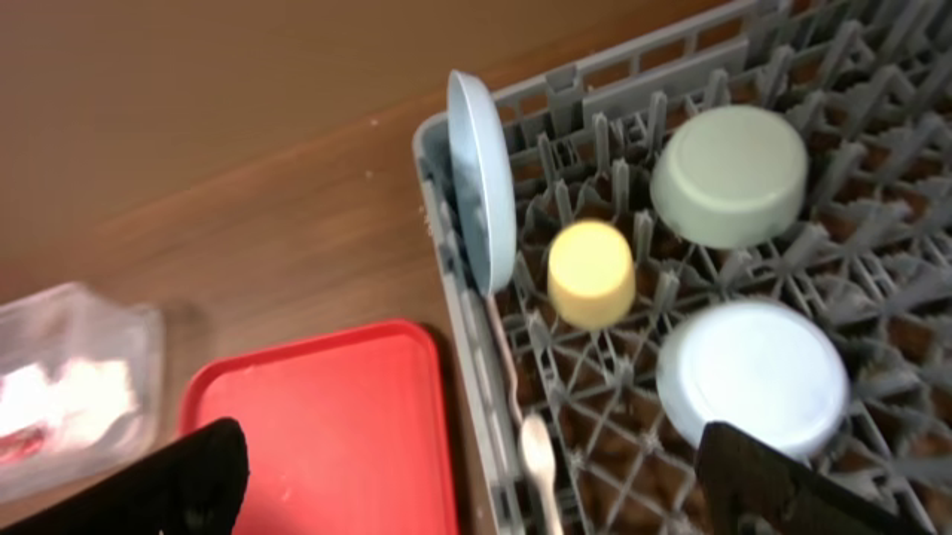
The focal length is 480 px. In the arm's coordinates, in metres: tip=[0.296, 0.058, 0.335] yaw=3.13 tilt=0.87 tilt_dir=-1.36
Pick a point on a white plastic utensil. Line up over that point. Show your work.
White plastic utensil: at (533, 433)
Spot straight below the gripper: (578, 467)
Error right in the picture: about -0.031 m
Error up in the picture: about 0.025 m
Picture right, in the arm's axes = (cos(yaw), sin(yaw)) = (cos(3.13), sin(3.13)) = (-1.000, 0.012)
Picture up, in the arm's axes = (-sin(yaw), cos(yaw)) = (-0.012, -1.000)
Move = error right * picture right + error up * picture up = -0.031 * (-1.000, 0.012) + 0.025 * (-0.012, -1.000) = (0.031, -0.025) m
New position = tip + move = (0.296, 0.058) + (0.031, -0.025) = (0.327, 0.033) m
Distance to move = sqrt(0.031^2 + (-0.025)^2) = 0.040 m
Already lined up (within 0.02 m)? 0.040 >= 0.02, so no
